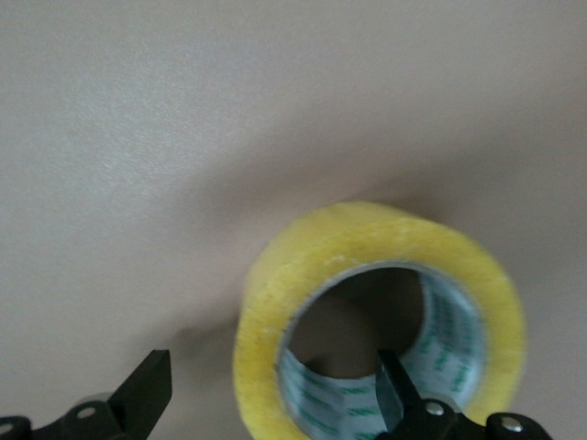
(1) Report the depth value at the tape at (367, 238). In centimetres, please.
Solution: Roughly 11.5 cm
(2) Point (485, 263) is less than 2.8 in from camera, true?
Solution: No
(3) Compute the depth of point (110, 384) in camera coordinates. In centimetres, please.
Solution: Roughly 16.7 cm
